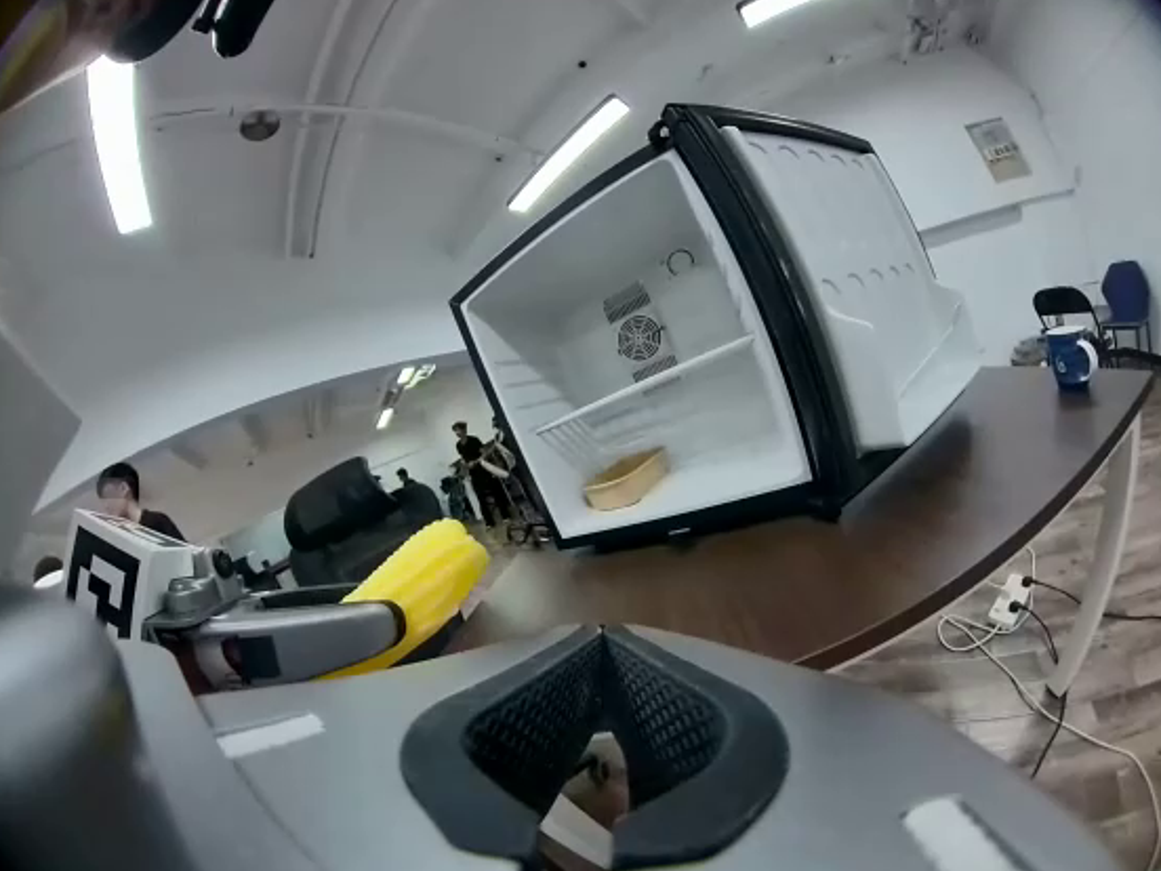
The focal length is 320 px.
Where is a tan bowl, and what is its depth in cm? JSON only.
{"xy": [634, 476], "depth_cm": 50.0}
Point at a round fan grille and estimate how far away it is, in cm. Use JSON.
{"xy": [638, 335], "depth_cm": 57.7}
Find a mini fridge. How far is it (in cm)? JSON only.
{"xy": [760, 339], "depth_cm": 32.6}
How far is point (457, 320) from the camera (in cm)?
48.3
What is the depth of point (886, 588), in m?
0.206
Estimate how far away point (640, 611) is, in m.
0.339
